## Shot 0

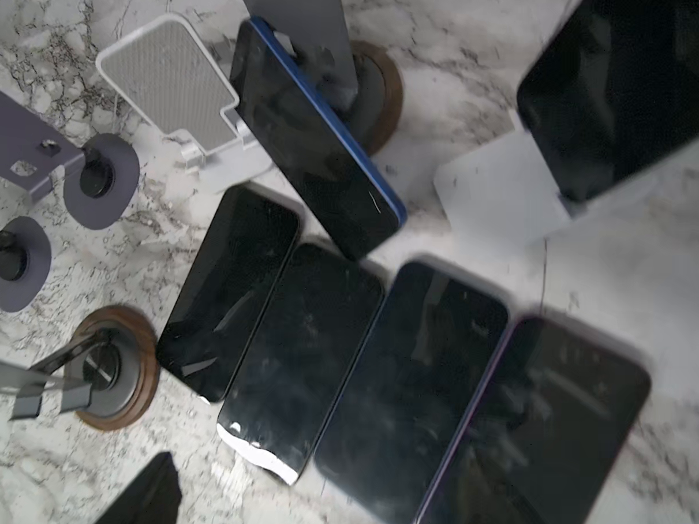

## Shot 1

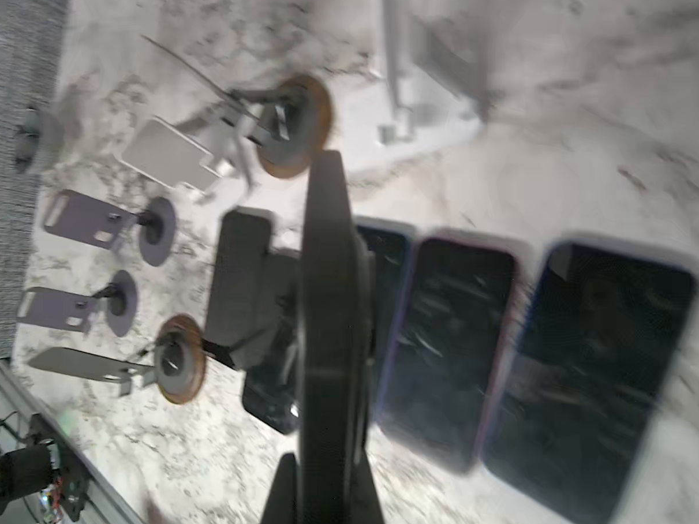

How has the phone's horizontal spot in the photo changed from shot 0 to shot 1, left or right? Right.
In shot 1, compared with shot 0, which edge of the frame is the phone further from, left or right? Left.
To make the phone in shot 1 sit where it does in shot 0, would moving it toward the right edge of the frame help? No.
